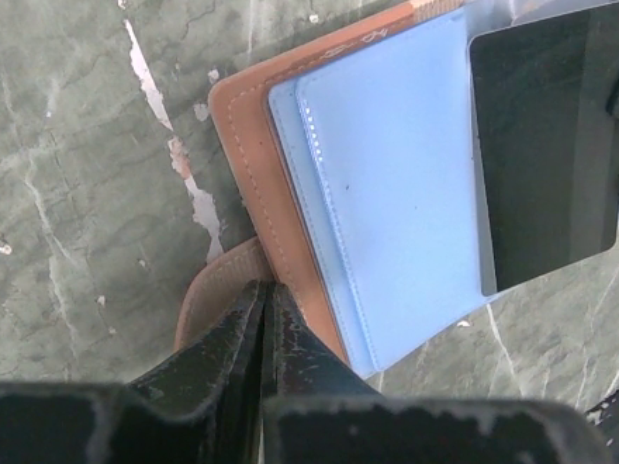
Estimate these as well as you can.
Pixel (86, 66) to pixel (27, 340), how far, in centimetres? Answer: 6.6
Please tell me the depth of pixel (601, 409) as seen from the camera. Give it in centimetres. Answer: 26.0
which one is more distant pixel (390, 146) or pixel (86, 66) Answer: pixel (390, 146)
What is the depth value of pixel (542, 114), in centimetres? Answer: 16.0
